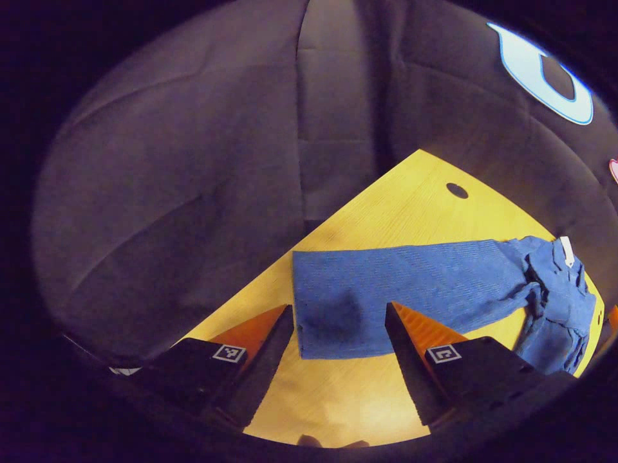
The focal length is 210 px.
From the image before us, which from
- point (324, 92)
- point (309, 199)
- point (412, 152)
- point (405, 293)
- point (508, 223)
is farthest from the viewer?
point (309, 199)

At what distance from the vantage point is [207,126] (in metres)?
0.35

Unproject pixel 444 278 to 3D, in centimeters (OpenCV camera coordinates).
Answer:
(17.6, 7.2, 22.2)

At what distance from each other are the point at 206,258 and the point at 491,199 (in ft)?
2.66

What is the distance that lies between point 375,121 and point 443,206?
0.38 metres

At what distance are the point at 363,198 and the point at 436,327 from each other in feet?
0.89

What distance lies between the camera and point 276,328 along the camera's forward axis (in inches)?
4.66

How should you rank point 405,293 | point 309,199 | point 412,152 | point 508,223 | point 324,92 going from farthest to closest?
point 309,199, point 412,152, point 324,92, point 508,223, point 405,293

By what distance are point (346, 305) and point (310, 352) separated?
7.0cm

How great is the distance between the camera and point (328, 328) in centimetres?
18.9

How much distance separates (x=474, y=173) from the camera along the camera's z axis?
412 millimetres

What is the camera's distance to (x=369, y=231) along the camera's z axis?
0.935ft

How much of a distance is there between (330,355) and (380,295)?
96 mm

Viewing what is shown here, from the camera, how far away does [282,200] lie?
2.090ft

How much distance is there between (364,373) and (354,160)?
0.66 m

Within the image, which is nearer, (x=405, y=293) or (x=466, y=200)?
(x=405, y=293)

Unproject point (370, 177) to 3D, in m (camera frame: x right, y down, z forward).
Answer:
(0.215, -0.221, 0.690)

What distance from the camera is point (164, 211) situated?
1.294 feet

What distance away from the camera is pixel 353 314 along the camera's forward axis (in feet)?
0.66

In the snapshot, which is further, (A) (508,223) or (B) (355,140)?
(B) (355,140)

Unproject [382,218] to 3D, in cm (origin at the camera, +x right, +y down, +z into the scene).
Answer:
(11.3, -2.4, 30.3)

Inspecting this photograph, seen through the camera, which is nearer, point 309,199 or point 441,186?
point 441,186

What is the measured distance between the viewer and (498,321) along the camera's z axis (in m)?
0.17
